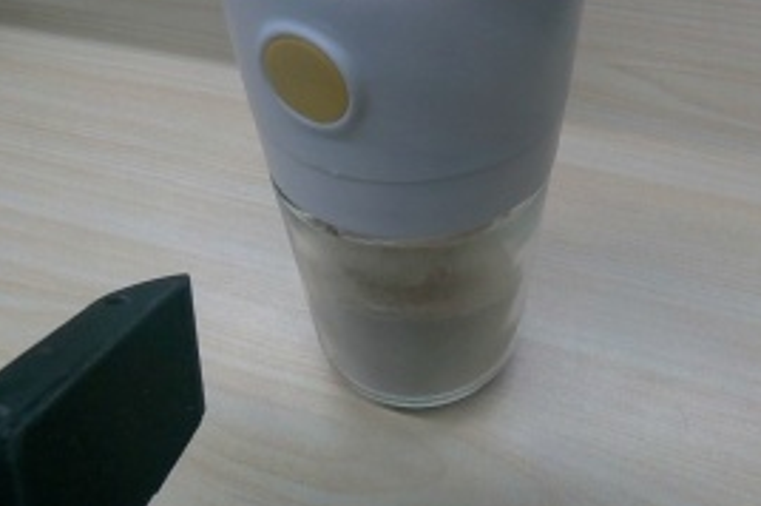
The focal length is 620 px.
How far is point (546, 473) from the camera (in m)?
0.20
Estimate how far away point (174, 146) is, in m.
0.30
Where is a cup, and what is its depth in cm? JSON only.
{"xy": [404, 15], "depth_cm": 9.5}
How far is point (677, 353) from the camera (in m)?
0.23
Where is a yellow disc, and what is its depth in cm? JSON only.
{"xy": [305, 75], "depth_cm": 10.5}
